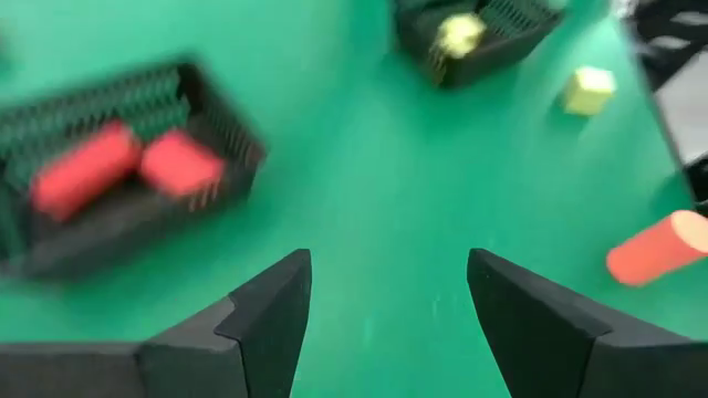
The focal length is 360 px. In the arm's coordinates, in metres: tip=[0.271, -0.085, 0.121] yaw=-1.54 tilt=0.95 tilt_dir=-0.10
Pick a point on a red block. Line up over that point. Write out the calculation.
Red block: at (77, 177)
Spot straight below the gripper: (335, 352)
Offset right in the image ≈ -0.175 m
Offset up in the image ≈ 0.097 m
Image right, in the arm's axes = (cos(yaw), sin(yaw)) = (cos(-1.54), sin(-1.54)) = (0.031, -1.000)
Image up, in the arm's axes = (-sin(yaw), cos(yaw)) = (1.000, 0.031)
Move = offset right × image right + offset up × image up = -0.175 × (0.031, -1.000) + 0.097 × (1.000, 0.031) = (0.092, 0.178) m
Goal = tip + move = (0.271, -0.085) + (0.092, 0.178) = (0.363, 0.093) m
Distance to move = √(0.092² + 0.178²) = 0.200 m
Lined up to begin with (within 0.02 m)? 0.200 ≥ 0.02, so no
